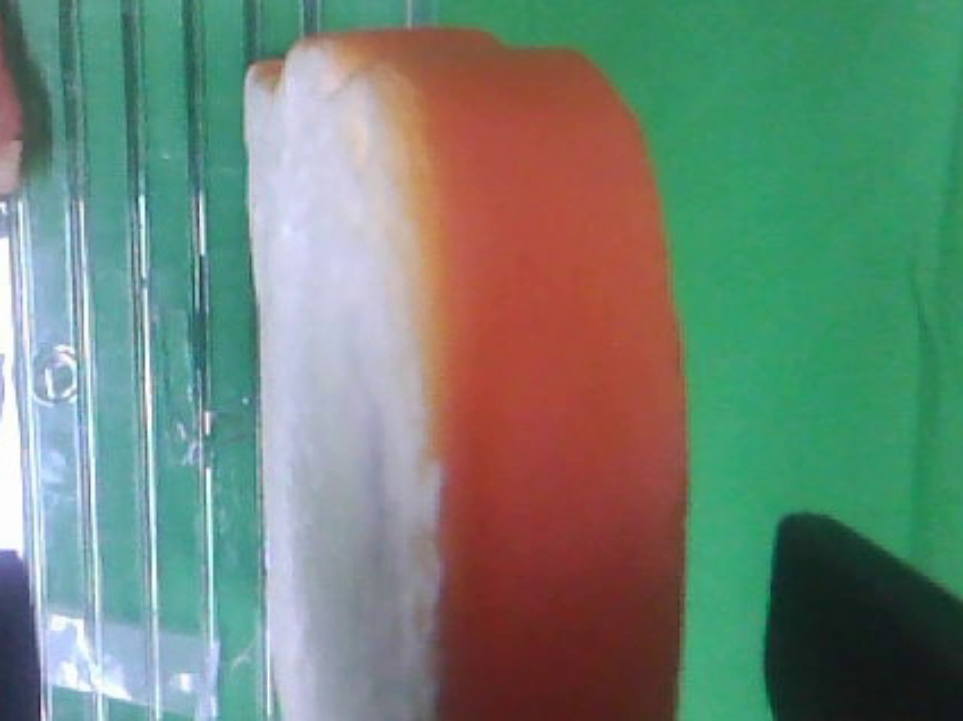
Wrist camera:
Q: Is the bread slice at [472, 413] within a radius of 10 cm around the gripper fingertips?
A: Yes
